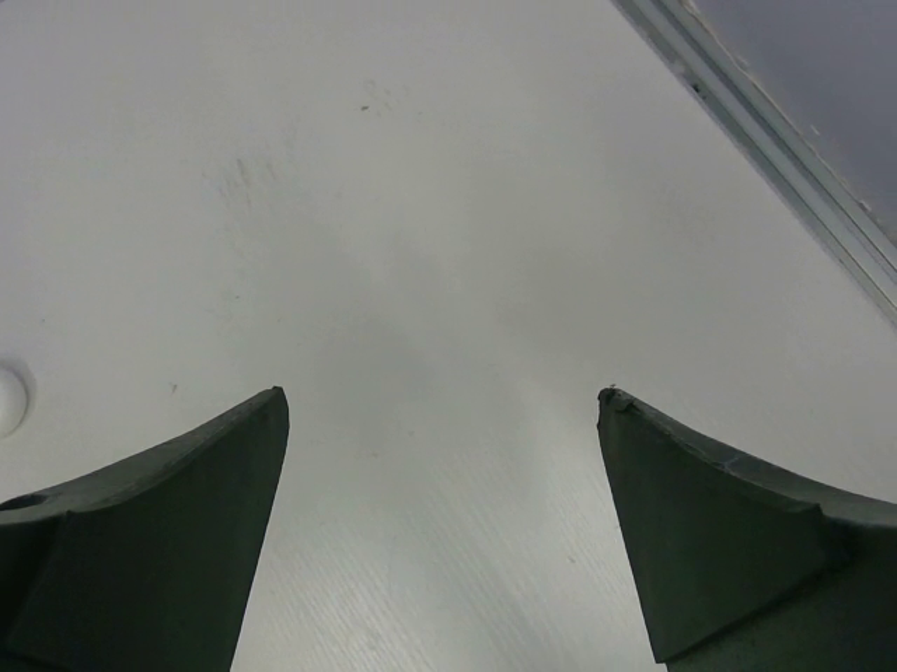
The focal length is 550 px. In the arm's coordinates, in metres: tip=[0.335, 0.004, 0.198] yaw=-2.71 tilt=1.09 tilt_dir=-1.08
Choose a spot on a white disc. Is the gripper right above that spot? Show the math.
White disc: pixel (14, 395)
Where the gripper would land: (477, 425)
Offset right in the image ≈ -0.294 m
Offset up in the image ≈ 0.020 m
Image right, in the arm's axes = (cos(yaw), sin(yaw)) = (cos(-2.71), sin(-2.71)) = (-0.908, -0.418)
Image up, in the arm's axes = (-sin(yaw), cos(yaw)) = (0.418, -0.908)
Move = offset right * image right + offset up * image up = -0.294 * (-0.908, -0.418) + 0.020 * (0.418, -0.908) = (0.275, 0.105) m
New position = tip + move = (0.335, 0.004) + (0.275, 0.105) = (0.610, 0.109) m
Distance to move = sqrt(0.275^2 + 0.105^2) = 0.294 m
Lined up (within 0.02 m)? 0.294 >= 0.02, so no
